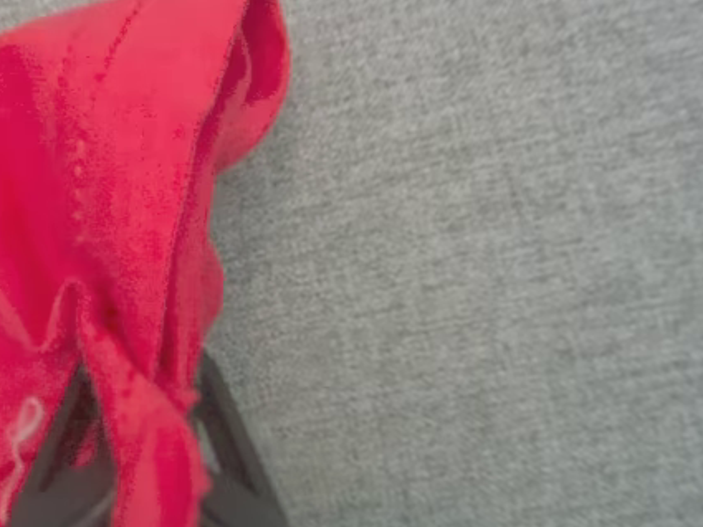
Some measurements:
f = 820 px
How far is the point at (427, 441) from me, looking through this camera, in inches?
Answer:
5.1 inches
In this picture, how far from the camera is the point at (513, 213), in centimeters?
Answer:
13.6 centimeters
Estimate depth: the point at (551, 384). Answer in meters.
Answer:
0.133 meters
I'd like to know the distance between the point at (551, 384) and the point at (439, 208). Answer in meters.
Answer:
0.031 meters
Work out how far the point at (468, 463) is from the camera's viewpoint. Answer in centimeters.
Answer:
13.1 centimeters
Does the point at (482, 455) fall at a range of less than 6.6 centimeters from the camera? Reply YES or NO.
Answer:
NO
